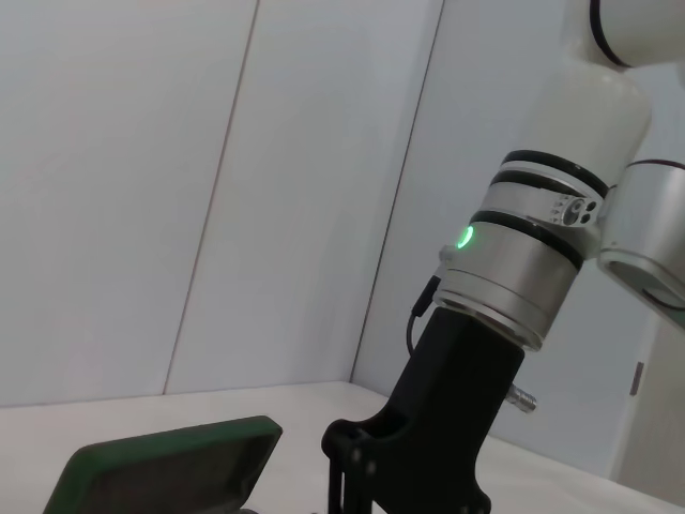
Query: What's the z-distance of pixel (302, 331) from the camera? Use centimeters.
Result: Looks like 87.5 centimeters.
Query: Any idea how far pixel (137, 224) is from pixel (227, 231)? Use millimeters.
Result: 121 millimeters
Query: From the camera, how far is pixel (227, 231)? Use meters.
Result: It's 0.719 meters away.
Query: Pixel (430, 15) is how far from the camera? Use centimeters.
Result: 99.2 centimeters or so.
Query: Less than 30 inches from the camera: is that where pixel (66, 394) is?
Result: yep
